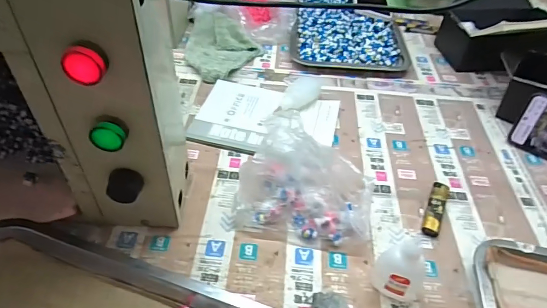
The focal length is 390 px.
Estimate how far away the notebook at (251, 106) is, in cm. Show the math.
Endpoints: (194, 115), (333, 141)
Real size ≈ 20.8 cm
Size in pixels = √((333 − 194)² + (141 − 115)²) = 141 px
Distance = focal length × real size / size in pixels = 390 × 20.8 / 141 = 57.5 cm
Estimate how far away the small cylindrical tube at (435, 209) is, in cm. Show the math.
Endpoints: (443, 183), (428, 236)
Real size ≈ 6.6 cm
Size in pixels = √((443 − 428)² + (236 − 183)²) = 55 px
Distance = focal length × real size / size in pixels = 390 × 6.6 / 55 = 46.8 cm
